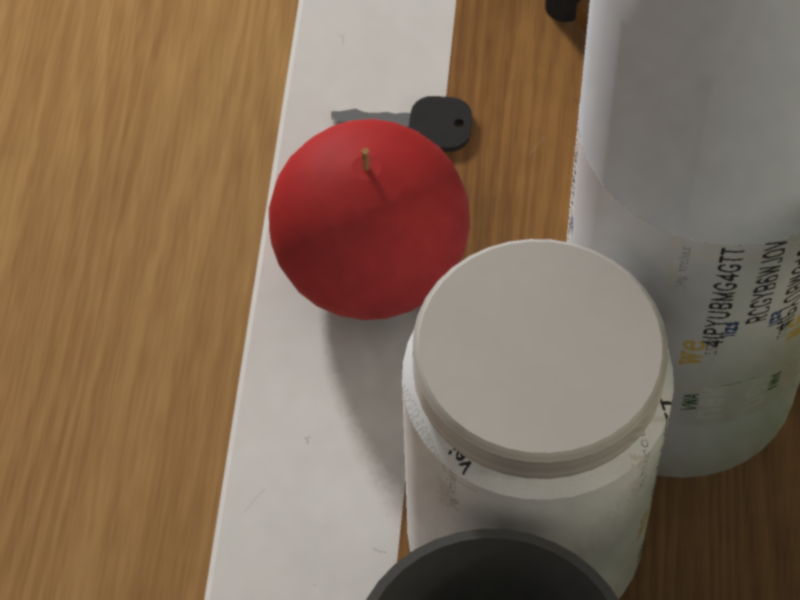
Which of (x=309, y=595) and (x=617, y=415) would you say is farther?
(x=309, y=595)

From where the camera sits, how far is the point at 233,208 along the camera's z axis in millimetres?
1560

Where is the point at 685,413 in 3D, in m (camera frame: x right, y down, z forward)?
(0.096, 0.038, 0.688)

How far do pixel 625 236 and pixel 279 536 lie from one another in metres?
0.18

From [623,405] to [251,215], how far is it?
986 mm

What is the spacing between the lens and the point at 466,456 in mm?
598

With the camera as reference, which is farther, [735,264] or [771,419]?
[771,419]

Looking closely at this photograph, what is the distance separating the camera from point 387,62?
0.83 meters

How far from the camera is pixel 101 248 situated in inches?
60.78

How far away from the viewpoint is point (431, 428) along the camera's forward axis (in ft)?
1.99

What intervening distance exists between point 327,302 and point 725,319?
0.528 feet

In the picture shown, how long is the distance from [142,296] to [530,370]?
95.2 centimetres

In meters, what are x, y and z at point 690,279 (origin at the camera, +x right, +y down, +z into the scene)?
(0.087, -0.006, 0.616)

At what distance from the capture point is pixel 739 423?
700mm

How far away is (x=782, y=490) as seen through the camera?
2.384 ft

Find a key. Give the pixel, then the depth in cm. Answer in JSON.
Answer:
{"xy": [426, 120], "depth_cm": 80.7}

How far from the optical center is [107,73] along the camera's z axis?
1.63 metres

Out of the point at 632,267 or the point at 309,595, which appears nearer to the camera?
the point at 632,267
